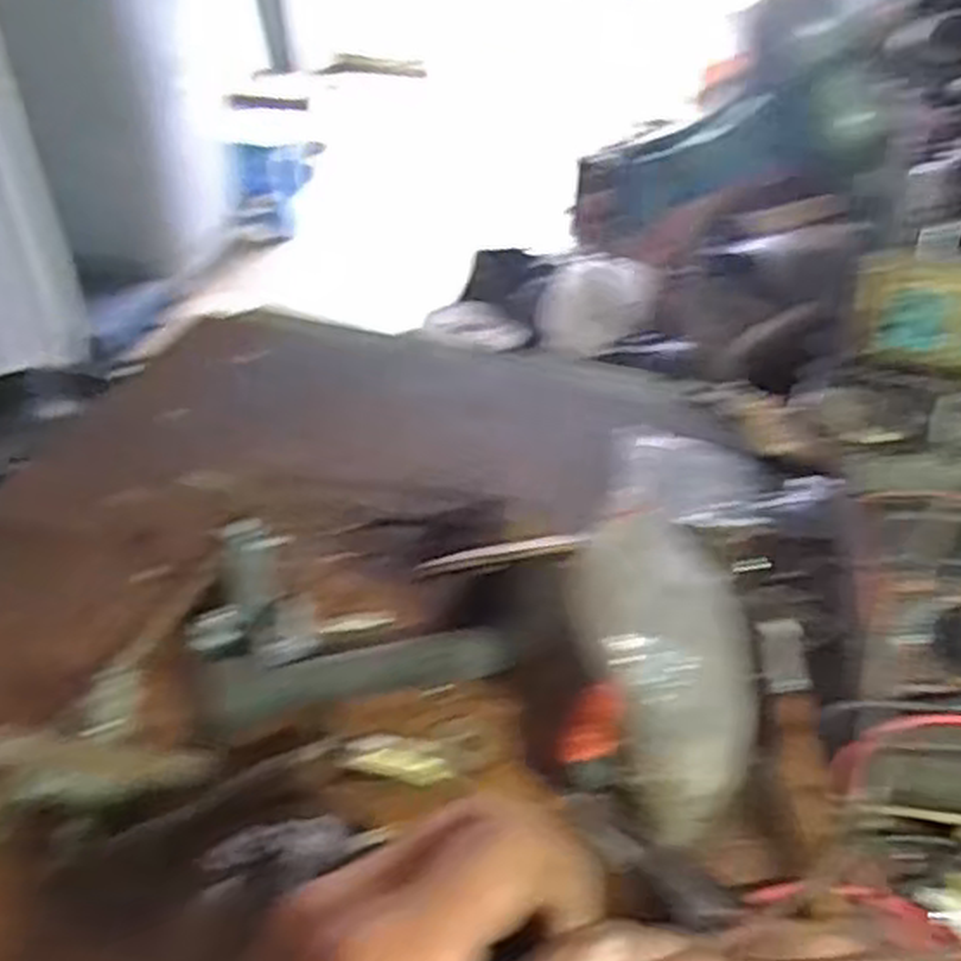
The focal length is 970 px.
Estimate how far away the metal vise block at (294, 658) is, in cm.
44.2
